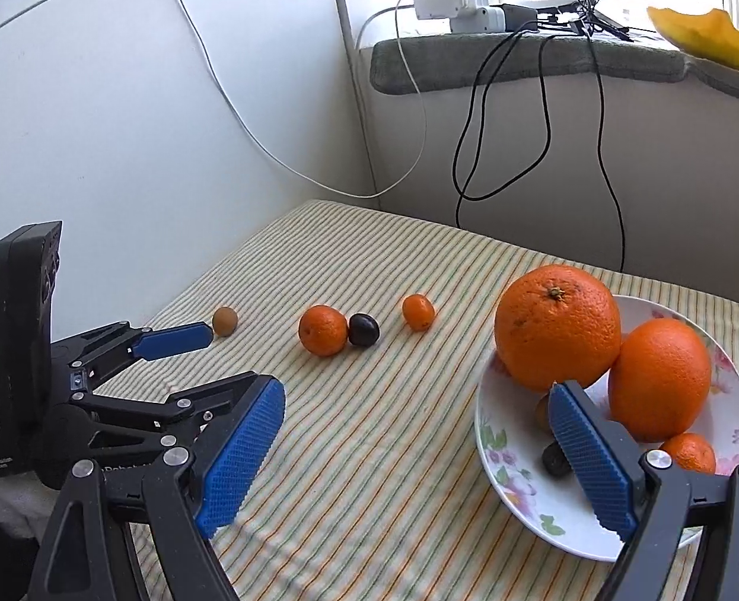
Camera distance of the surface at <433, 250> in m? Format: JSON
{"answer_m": 0.352}
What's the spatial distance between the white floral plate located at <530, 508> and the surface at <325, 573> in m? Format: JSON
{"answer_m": 0.116}
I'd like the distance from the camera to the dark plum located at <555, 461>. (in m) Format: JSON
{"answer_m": 0.163}
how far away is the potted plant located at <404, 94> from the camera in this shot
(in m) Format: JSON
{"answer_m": null}
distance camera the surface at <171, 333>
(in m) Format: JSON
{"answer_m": 0.220}
